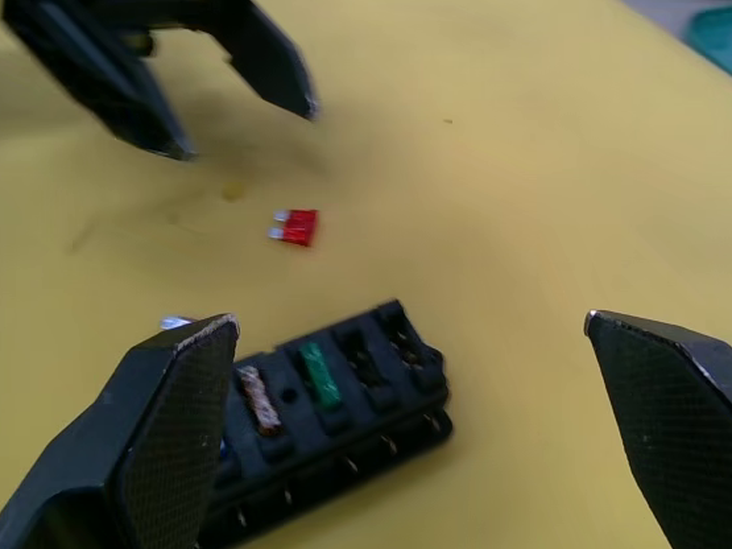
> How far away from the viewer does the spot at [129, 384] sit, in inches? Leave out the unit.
2.7
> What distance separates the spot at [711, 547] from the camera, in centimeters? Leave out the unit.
6.7
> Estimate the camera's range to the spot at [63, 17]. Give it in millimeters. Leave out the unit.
166
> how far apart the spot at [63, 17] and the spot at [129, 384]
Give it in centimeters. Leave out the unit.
15.2
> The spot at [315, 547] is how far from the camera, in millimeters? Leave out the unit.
146
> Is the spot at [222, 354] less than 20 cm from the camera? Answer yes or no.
yes
